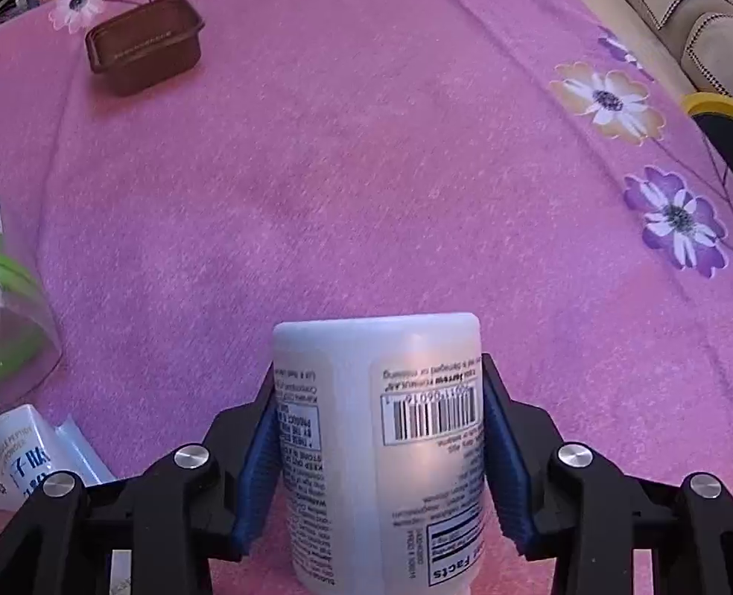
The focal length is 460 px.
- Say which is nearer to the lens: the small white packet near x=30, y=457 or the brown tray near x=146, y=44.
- The closer one is the small white packet.
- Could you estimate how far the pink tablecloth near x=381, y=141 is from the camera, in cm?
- Roughly 20.0 centimetres from the viewpoint.
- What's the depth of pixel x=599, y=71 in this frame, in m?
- Its depth is about 0.237 metres.
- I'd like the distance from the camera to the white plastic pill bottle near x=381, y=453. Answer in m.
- The white plastic pill bottle near x=381, y=453 sits about 0.084 metres away.
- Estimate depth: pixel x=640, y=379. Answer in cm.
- The depth is 14.8 centimetres.
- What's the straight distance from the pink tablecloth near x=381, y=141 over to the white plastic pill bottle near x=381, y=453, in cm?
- About 15.4 centimetres.
